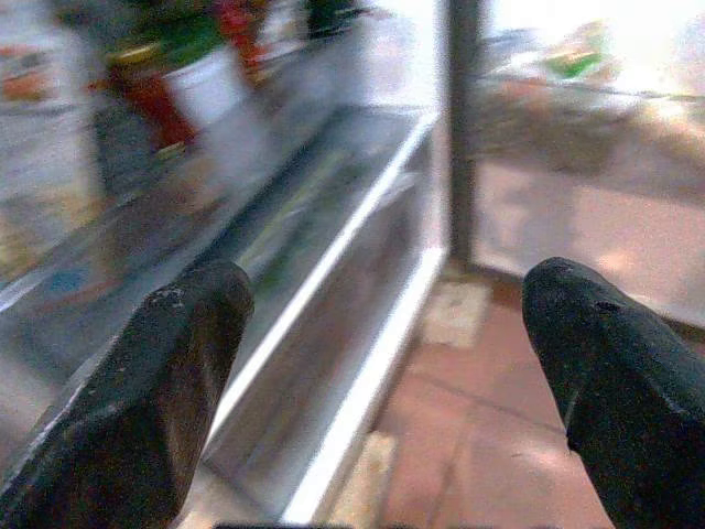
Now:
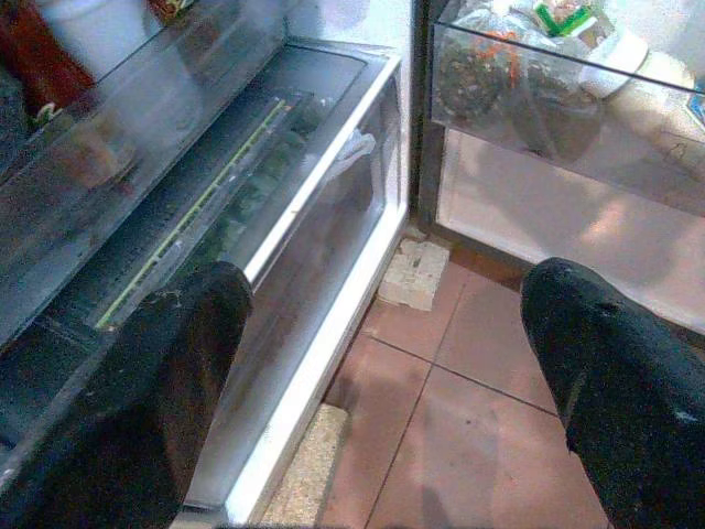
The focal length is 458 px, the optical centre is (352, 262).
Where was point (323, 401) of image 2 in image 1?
[372, 432]
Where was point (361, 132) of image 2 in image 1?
[405, 171]
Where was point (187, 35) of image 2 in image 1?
[265, 101]
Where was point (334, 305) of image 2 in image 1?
[381, 338]
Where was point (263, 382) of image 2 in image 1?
[318, 404]
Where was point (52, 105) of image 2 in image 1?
[166, 149]
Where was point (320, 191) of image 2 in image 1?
[368, 221]
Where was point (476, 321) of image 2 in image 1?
[517, 358]
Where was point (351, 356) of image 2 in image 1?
[398, 391]
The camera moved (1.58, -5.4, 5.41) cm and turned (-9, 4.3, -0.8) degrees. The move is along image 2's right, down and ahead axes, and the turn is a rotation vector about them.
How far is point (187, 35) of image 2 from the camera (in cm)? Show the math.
Same point in image 1: (265, 101)
Lens distortion: small
With the camera's turn undone = (265, 101) rotated by (9, -4.3, 0.8) degrees = (224, 9)
Parallax in x = 224 - 187 = 37 px
Pixels from centre = 224 - 352 = -128 px
Depth = (focal length · move right - pixels from centre · move ahead) / parallax = (458 · 1.58 - (-128) · 5.41) / 37 = (723.64 - (-692.48)) / 37 = 1416.12 / 37 = 38.3 cm
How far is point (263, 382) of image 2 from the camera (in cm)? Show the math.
Same point in image 1: (318, 404)
Lens distortion: small
With the camera's turn undone = (318, 404) rotated by (9, -4.3, 0.8) degrees = (283, 328)
Parallax in y = 328 - 382 = -54 px
Pixels from centre = 328 - 262 = 66 px
Depth = (focal length · move down - pixels from centre · move ahead) / parallax = (458 · (-5.4) - 66 · 5.41) / (-54) = (-2473.2 - 357.06) / (-54) = -2830.26 / (-54) = 52.4 cm
